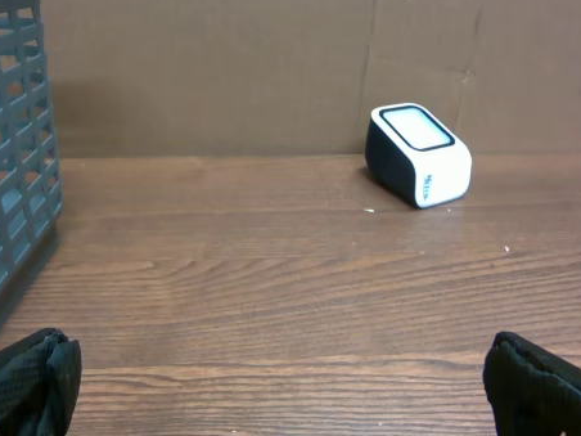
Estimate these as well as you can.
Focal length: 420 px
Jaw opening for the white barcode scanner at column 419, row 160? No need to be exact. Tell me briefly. The width across the white barcode scanner at column 419, row 160 works out to 10 centimetres.
